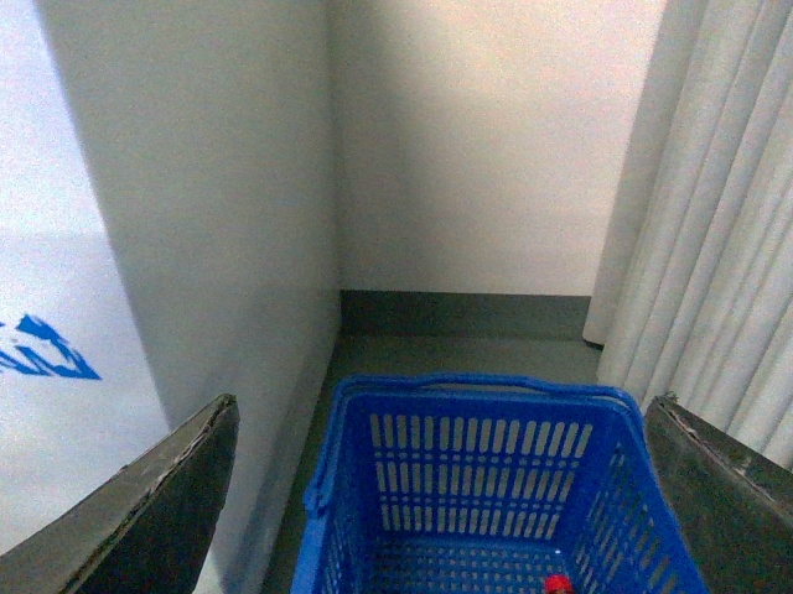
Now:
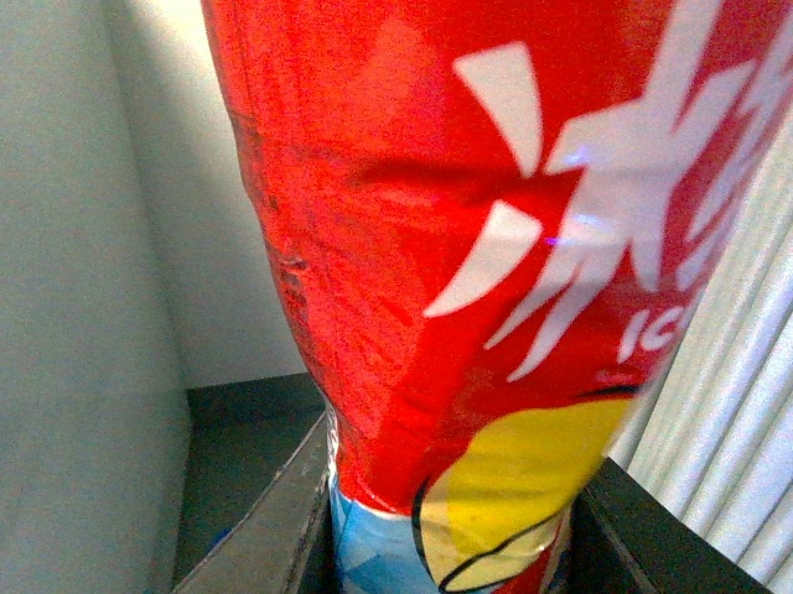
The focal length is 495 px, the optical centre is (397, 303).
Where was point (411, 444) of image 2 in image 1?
out of view
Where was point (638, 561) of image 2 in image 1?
on the gripper
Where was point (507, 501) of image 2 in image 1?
out of view
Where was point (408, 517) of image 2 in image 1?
out of view
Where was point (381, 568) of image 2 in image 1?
out of view
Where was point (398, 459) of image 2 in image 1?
out of view
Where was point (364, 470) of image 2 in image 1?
moved
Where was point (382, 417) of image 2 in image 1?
out of view
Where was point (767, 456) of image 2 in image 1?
out of view
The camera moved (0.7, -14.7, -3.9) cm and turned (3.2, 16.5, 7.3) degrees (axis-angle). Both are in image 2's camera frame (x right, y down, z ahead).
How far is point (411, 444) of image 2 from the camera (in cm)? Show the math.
In image 1: out of view, so can't triangulate
Depth by eye ≈ 6.2 cm
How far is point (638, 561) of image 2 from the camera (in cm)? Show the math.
In image 1: it moves with the camera, so can't triangulate
Depth by eye ≈ 6.2 cm
